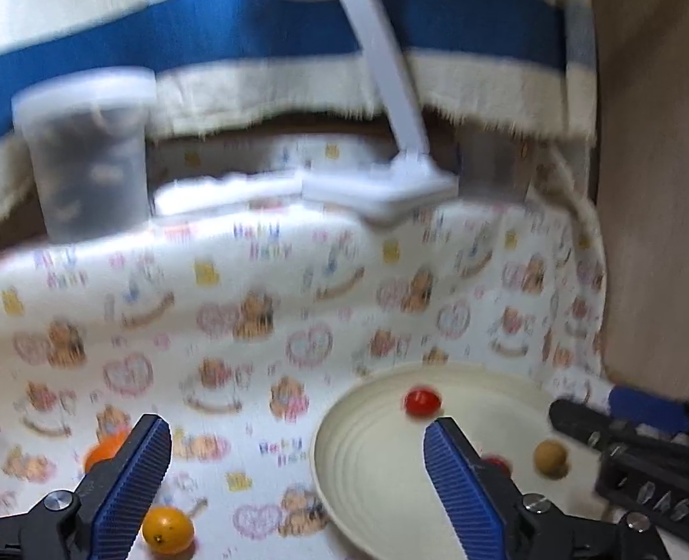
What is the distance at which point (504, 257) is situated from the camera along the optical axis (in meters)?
0.345

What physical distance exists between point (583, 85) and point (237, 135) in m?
0.300

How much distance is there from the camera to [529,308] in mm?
351

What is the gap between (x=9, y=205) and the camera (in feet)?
0.639

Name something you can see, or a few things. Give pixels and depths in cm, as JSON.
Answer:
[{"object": "bear cloth", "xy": [231, 336], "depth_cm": 26.0}, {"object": "small orange fruit", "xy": [166, 529], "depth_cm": 15.2}]

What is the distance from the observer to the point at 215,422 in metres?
0.262

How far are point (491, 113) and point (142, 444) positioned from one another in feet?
1.007

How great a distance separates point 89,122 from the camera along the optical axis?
0.189 meters

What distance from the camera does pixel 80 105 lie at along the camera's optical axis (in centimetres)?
17.9

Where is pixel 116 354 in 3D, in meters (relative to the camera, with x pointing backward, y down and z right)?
(-0.228, 0.048, -0.150)

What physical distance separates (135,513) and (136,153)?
0.747 feet

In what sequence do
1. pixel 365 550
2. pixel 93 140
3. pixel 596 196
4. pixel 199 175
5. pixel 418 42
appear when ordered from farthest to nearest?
pixel 596 196
pixel 199 175
pixel 418 42
pixel 93 140
pixel 365 550

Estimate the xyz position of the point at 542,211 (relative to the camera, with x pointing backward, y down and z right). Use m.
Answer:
(-0.362, -0.072, 0.201)

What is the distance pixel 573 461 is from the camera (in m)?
0.220

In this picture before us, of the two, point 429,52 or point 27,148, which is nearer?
point 27,148

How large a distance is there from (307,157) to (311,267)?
0.466 ft

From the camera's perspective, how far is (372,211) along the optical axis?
268 mm

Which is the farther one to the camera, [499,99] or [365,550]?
[499,99]
